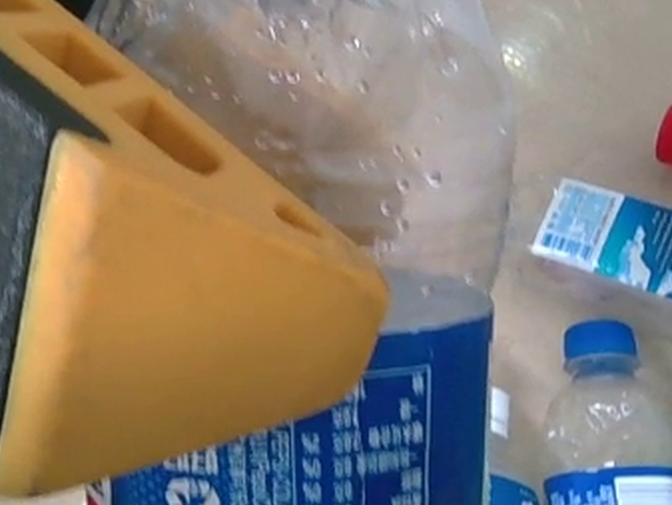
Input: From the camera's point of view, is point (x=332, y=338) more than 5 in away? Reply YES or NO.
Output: NO.
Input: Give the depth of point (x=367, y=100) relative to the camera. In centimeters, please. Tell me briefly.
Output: Point (x=367, y=100) sits 8.9 cm from the camera.
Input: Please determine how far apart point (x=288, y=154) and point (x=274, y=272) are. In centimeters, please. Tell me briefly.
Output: Straight-line distance, point (x=288, y=154) to point (x=274, y=272): 2.2 cm.
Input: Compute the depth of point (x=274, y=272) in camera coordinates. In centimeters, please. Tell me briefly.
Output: From the lens, point (x=274, y=272) is about 7.2 cm away.
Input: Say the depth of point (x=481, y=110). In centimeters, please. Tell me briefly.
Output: In camera coordinates, point (x=481, y=110) has a depth of 9.3 cm.
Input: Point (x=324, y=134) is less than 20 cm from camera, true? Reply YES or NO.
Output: YES.
